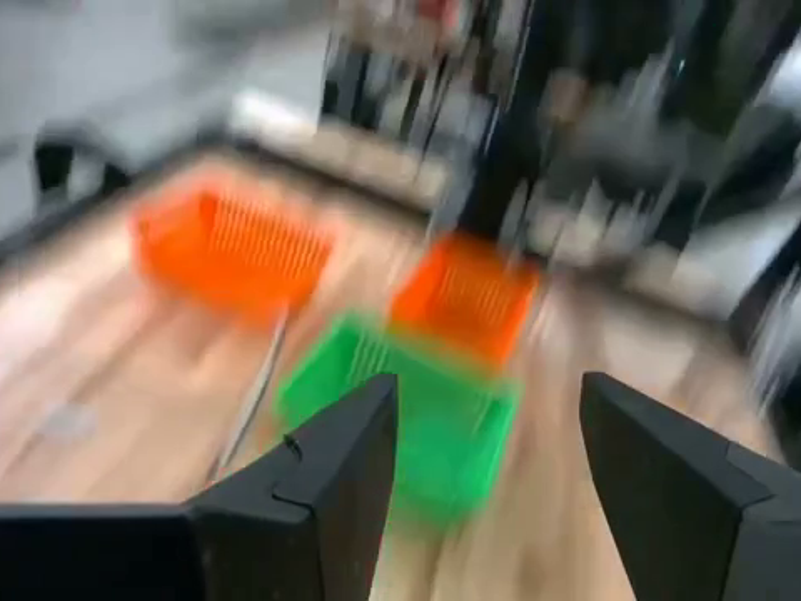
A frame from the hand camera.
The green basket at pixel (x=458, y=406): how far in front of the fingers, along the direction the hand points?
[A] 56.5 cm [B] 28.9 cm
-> [B] 28.9 cm
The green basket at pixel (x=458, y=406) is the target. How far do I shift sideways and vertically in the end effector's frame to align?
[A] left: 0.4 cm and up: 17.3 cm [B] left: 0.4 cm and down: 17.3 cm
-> [B] left: 0.4 cm and down: 17.3 cm
